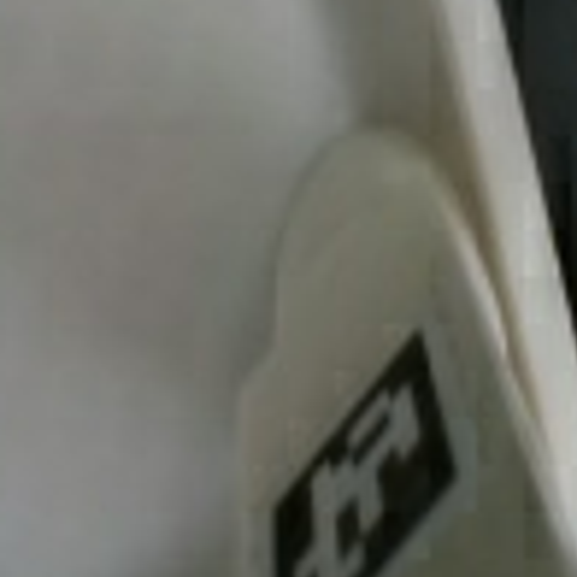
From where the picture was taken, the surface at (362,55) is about 14.5 cm away.
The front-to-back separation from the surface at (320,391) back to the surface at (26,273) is 3.8 cm.
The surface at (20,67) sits 14.5 cm from the camera.
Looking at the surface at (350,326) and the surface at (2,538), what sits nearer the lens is the surface at (350,326).
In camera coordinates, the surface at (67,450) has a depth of 15.7 cm.
